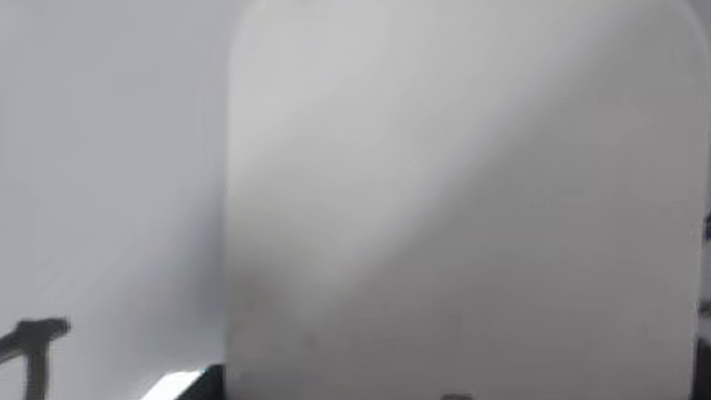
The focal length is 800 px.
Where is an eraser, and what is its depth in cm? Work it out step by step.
Position in the image: (464, 327)
Opposite edges: (226, 310), (695, 310)
Size in the image = 695 − 226 = 469 px
Physical size ≈ 6.0 cm
Depth = focal length × physical size ÷ size in the image = 800 × 6.0 ÷ 469 = 10.2 cm
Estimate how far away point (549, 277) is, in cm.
10.1
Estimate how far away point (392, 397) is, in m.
0.103
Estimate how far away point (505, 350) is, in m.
0.102
